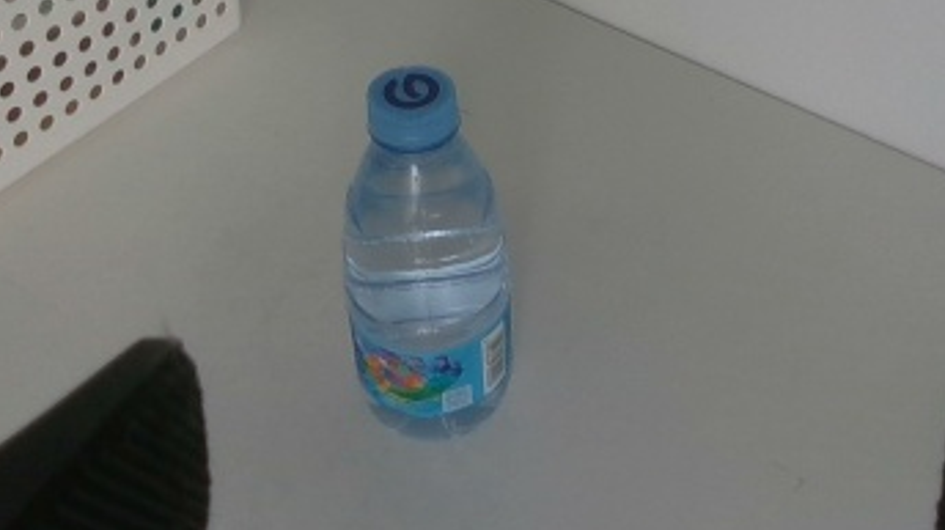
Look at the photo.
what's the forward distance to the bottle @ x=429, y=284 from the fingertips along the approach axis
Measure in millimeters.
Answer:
Along where the gripper points, the separation between its tips and the bottle @ x=429, y=284 is 298 mm.
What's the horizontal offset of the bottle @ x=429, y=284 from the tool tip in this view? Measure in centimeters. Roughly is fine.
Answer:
The horizontal offset in the image from the tool tip to the bottle @ x=429, y=284 is 4 cm to the left.
